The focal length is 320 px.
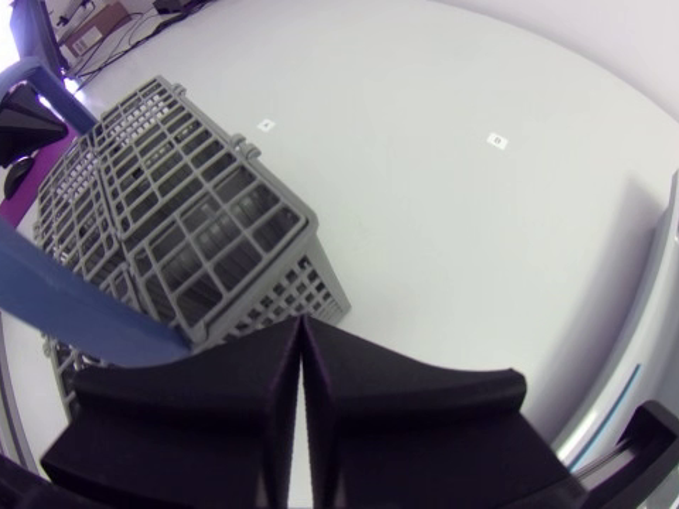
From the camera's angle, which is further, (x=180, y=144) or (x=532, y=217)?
(x=532, y=217)

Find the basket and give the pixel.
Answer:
[171,225]

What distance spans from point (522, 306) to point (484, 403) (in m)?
0.186

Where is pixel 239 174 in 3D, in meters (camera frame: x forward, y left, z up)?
(0.134, 0.044, 0.035)

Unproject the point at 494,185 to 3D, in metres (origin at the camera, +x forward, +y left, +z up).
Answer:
(0.238, -0.128, 0.054)

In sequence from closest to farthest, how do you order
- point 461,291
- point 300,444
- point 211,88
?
point 300,444 < point 461,291 < point 211,88

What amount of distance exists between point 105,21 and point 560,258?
2348 millimetres

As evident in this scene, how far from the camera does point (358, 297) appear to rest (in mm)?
223

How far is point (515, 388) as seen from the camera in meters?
0.043

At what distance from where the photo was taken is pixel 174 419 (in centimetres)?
3.9

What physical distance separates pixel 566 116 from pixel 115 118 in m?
0.423

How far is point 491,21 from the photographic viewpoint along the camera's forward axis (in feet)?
1.130

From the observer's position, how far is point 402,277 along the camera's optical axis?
0.223m

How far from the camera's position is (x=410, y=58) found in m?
0.327

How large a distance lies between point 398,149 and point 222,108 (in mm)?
231

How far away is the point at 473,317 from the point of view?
20.1cm

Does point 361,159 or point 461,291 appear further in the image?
point 361,159

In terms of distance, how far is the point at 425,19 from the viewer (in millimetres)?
366
